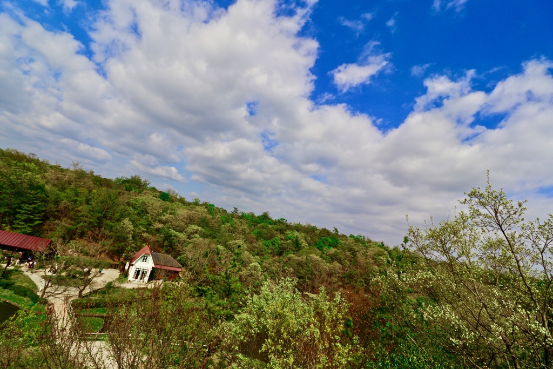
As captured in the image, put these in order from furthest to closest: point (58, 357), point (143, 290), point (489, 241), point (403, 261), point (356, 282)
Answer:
point (356, 282), point (403, 261), point (143, 290), point (489, 241), point (58, 357)

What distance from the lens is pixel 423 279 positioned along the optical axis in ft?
51.0

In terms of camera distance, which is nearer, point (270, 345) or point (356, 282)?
point (270, 345)

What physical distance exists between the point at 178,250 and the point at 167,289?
33698 mm

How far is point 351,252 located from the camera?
59.9 meters

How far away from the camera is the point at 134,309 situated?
1446cm

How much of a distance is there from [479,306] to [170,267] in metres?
43.7

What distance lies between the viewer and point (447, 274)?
12.6 meters

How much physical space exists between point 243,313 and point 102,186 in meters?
68.4

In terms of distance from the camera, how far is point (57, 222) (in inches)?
1655

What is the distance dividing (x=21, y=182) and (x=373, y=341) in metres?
61.3

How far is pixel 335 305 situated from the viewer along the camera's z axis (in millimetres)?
17406

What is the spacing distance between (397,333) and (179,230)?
48.1m

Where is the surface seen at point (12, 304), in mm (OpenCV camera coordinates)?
(-26169, 11946, 22109)

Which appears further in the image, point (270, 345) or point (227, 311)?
point (227, 311)

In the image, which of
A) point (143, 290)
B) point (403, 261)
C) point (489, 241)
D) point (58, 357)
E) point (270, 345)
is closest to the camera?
point (58, 357)

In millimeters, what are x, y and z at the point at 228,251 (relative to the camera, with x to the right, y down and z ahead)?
(-9216, 12769, 42500)

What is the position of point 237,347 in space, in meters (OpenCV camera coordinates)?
(-2.46, 10.21, 14.00)

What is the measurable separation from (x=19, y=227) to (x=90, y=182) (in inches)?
945

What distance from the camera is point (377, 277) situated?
1861 cm

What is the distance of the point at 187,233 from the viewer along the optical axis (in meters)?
51.5

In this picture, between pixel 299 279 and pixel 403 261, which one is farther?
pixel 299 279

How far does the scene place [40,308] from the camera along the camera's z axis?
70.9 ft
